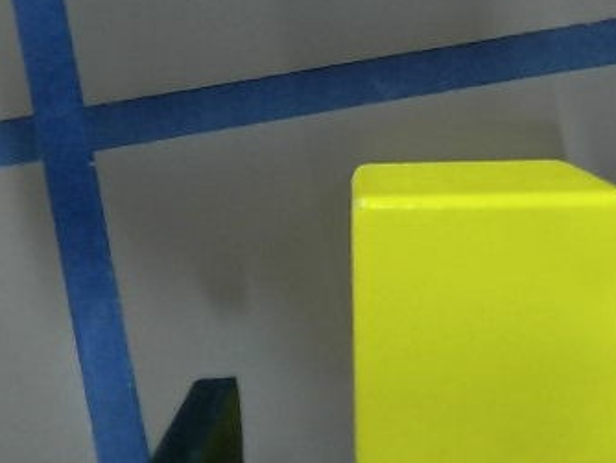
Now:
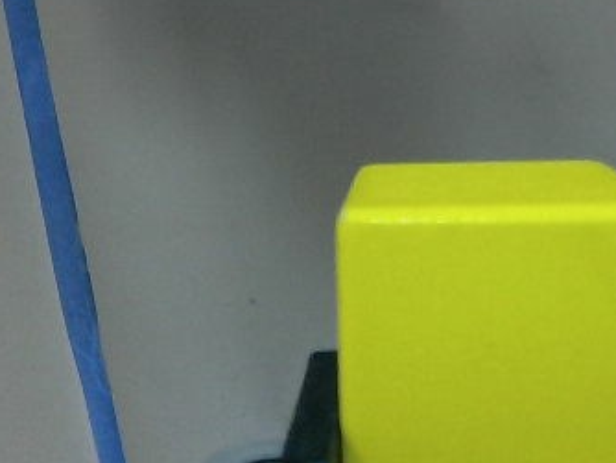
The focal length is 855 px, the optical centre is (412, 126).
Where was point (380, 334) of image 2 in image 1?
moved
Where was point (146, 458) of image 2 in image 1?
out of view
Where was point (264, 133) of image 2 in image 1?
out of view
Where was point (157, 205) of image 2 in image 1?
out of view
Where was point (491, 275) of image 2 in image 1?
moved
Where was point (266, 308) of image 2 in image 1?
out of view
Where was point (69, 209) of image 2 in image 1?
out of view
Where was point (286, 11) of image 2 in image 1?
out of view
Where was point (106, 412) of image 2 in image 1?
out of view
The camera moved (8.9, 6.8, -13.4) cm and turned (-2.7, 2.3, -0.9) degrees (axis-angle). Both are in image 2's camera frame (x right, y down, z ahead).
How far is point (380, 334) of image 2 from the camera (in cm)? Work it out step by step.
In image 1: it moved, so can't triangulate
Depth by eye ≈ 12.2 cm
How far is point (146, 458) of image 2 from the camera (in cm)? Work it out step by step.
In image 1: out of view, so can't triangulate
Depth by eye ≈ 34.5 cm
